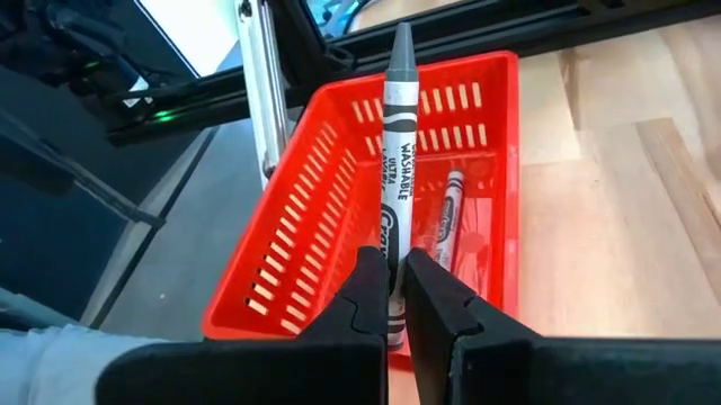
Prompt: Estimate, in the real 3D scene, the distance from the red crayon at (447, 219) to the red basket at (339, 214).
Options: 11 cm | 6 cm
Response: 6 cm

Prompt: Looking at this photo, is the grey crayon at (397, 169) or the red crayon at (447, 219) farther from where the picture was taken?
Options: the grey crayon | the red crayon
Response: the red crayon

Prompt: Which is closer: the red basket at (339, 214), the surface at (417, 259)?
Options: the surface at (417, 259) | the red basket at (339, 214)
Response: the surface at (417, 259)

